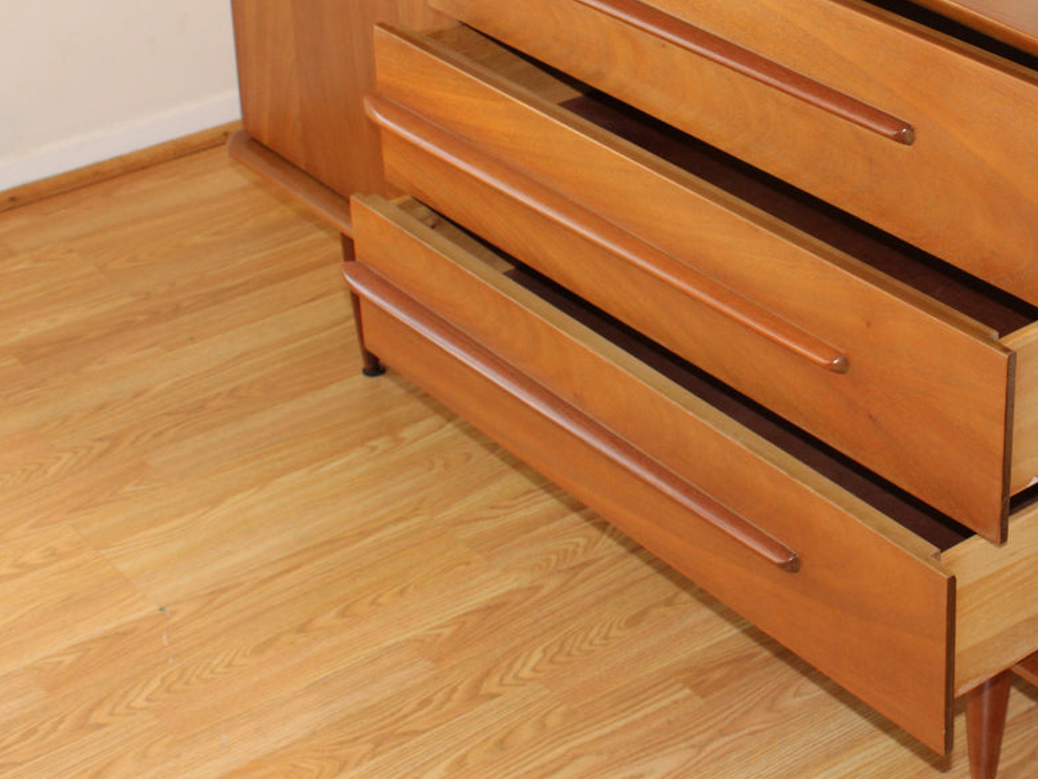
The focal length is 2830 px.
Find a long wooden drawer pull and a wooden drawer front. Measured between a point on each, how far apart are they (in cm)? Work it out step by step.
Long wooden drawer pull: at (655, 23), depth ≈ 283.6 cm
Wooden drawer front: at (720, 485), depth ≈ 282.3 cm
Gap in the image plane ≈ 46.7 cm
Depth gap = 283.6 - 282.3 = 1.3 cm
Total distance = √(gap in the image plane² + depth gap²) = √(46.7² + 1.3²) = 46.7 cm
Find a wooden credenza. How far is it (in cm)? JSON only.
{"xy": [865, 153], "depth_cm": 267.1}
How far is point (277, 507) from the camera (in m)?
3.435
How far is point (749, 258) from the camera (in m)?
2.754
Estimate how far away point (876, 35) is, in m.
2.607
